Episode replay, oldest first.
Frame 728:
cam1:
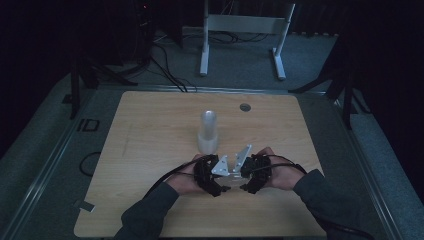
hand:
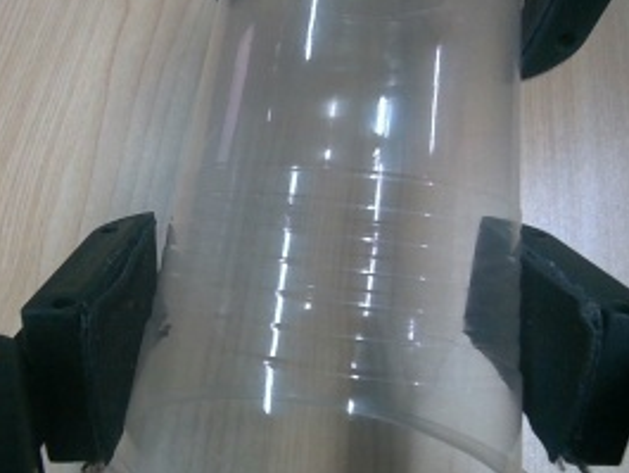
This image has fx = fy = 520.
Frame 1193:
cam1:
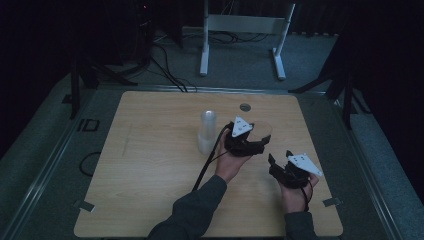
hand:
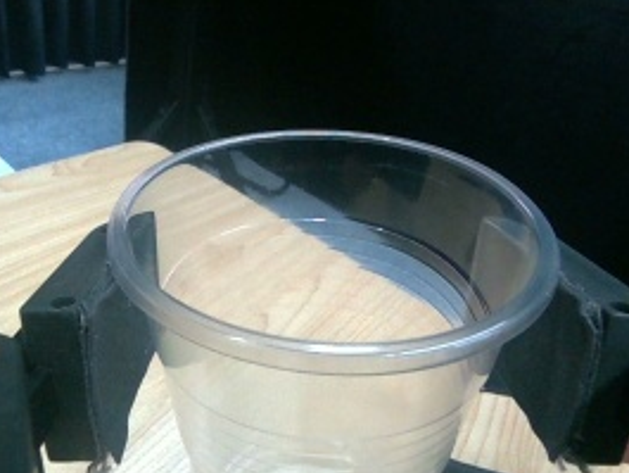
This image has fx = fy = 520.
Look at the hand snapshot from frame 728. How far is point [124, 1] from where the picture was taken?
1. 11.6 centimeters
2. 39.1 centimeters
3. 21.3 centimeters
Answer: 3
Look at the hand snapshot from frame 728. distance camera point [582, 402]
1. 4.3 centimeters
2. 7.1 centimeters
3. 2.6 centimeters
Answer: 2
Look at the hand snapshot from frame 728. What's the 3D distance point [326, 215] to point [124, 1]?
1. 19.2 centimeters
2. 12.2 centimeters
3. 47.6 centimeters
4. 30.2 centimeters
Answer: 1
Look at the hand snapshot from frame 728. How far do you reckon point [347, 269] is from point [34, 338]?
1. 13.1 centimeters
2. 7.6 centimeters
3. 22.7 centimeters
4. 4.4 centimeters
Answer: 4
